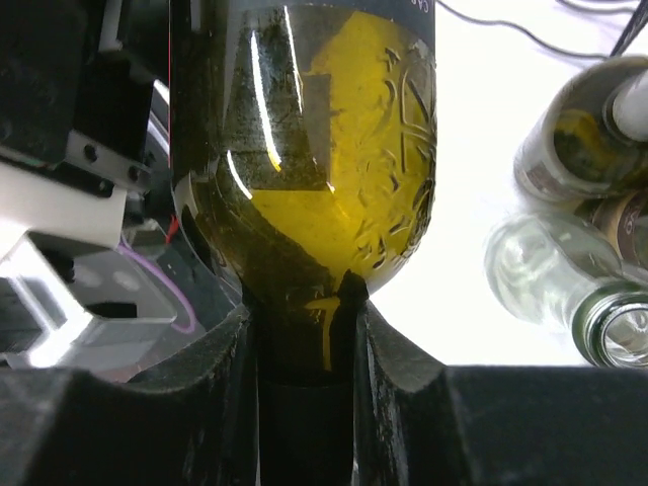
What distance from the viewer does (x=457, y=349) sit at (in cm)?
43.1

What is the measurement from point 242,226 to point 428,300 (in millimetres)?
370

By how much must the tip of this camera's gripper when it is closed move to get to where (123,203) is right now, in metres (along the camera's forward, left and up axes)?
(0.005, 0.073, 0.036)

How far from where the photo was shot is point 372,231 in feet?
0.32

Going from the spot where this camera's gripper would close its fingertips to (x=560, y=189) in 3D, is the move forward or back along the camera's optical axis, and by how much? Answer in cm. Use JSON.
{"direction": "forward", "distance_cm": 11.6}

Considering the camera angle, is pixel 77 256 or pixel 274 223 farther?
pixel 77 256

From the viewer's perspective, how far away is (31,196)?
0.385ft

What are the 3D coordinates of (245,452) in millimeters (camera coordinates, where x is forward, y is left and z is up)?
(103, 21, -54)

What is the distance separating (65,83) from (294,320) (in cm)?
9.6

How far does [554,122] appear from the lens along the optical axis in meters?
0.22

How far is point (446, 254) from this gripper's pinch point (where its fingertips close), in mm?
310

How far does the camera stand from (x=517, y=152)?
0.38 m

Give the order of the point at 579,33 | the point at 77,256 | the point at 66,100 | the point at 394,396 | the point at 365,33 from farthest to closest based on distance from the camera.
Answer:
the point at 579,33, the point at 77,256, the point at 66,100, the point at 365,33, the point at 394,396

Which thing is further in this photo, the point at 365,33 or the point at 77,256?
the point at 77,256

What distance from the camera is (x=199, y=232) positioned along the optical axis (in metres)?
0.11

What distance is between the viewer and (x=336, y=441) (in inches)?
4.34

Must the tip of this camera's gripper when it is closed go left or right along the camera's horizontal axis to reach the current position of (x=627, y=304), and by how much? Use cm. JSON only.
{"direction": "right", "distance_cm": 10.2}

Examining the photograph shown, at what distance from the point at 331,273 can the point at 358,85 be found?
0.148ft

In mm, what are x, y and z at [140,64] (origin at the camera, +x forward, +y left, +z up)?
(148, 70, 68)

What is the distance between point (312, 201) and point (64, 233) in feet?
0.30

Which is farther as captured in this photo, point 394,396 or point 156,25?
point 156,25

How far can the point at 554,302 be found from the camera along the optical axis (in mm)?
184

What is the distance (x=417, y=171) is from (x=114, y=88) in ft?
0.40

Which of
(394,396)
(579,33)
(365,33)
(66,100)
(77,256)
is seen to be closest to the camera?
(394,396)

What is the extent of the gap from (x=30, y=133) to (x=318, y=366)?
0.10m

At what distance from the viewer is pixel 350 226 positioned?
0.315ft

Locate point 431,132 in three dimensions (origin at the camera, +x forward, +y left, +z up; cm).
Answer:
(10.3, -2.7, 2.9)
